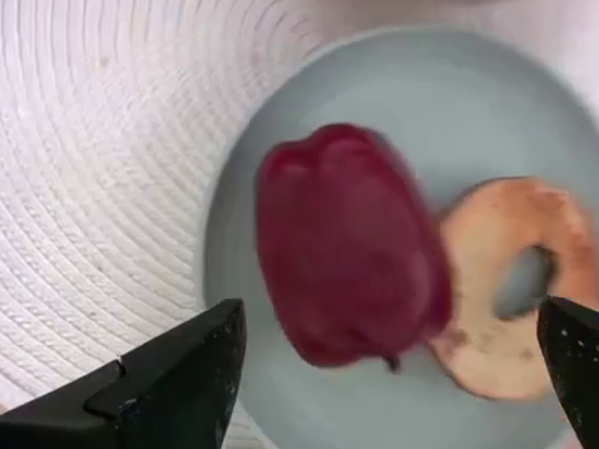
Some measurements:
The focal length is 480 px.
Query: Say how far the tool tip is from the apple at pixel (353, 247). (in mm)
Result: 51 mm
